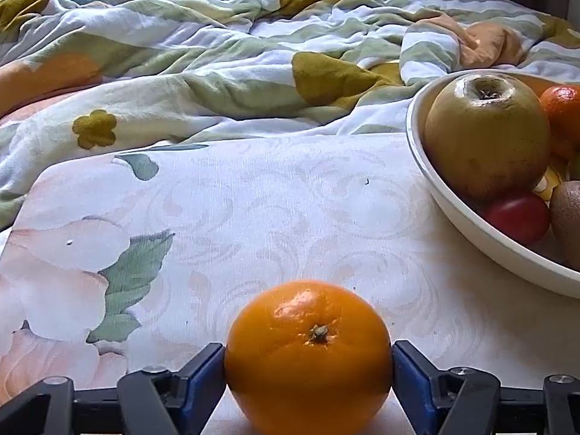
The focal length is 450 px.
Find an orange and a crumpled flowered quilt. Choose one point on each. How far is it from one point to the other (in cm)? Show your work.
Orange: pixel (309, 363), depth ≈ 12.5 cm
Crumpled flowered quilt: pixel (127, 69), depth ≈ 69.5 cm
Difference in the image plane ≈ 46.7 cm
Depth difference = 69.5 - 12.5 = 57.0 cm
Distance = √(difference in the image plane² + depth difference²) = √(46.7² + 57.0²) = 73.7 cm
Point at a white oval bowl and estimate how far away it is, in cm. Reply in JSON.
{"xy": [491, 254], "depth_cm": 19.6}
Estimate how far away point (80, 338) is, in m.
0.183
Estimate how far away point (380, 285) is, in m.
0.205
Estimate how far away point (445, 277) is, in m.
0.208
